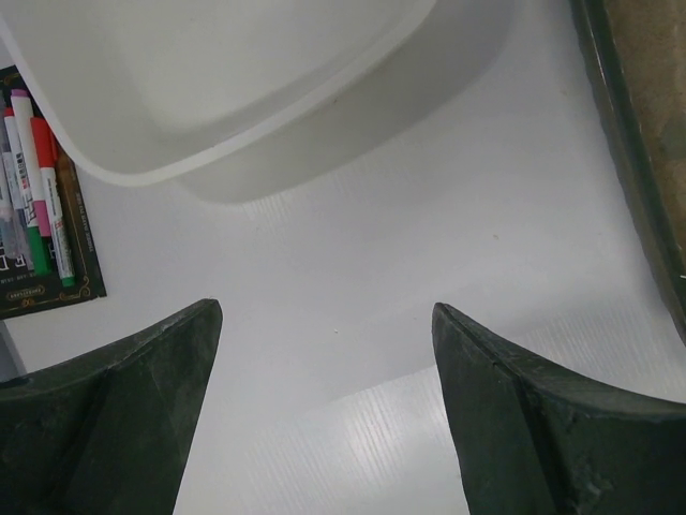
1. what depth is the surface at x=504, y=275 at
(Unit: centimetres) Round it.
around 31 centimetres
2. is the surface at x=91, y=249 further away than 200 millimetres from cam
yep
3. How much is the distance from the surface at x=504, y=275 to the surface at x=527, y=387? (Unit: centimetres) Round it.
around 24 centimetres
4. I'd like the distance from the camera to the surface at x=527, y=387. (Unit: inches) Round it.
around 3 inches
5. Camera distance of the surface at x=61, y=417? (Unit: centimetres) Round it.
around 7 centimetres
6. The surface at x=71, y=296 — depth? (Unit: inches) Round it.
around 14 inches
